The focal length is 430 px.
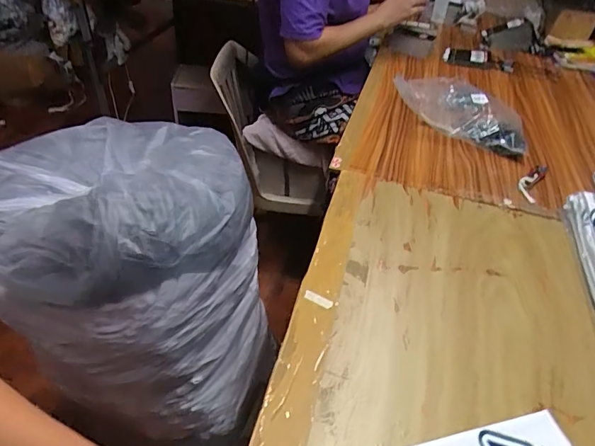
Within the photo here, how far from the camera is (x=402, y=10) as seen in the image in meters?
1.077

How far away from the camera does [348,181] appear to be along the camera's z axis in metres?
0.675

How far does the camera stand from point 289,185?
1.391m

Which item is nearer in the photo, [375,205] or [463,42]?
[375,205]

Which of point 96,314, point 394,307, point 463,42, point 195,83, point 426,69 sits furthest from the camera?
point 195,83

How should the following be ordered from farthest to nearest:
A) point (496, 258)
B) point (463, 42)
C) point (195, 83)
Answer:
1. point (195, 83)
2. point (463, 42)
3. point (496, 258)

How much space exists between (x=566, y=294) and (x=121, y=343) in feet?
2.163

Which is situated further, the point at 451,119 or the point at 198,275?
the point at 451,119

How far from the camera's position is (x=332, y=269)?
0.539 meters

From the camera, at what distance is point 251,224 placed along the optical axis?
897 mm

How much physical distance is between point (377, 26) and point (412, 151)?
0.439 meters

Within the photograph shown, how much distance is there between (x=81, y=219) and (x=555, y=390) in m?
0.648

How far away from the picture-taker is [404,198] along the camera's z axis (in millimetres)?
662

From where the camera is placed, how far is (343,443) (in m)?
0.391

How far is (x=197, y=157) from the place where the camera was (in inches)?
31.00

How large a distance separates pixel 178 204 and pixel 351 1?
72.0 centimetres

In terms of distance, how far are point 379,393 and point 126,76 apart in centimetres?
215.6

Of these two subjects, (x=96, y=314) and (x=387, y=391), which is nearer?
(x=387, y=391)

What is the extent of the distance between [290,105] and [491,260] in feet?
2.505

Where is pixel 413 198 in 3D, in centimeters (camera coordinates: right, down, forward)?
(18.0, -3.8, 66.9)

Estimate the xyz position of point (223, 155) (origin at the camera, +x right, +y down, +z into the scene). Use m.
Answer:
(-0.141, -0.129, 0.820)

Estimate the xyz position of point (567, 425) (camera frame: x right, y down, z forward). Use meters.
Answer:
(0.264, 0.198, 0.421)

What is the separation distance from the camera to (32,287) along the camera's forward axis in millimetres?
676
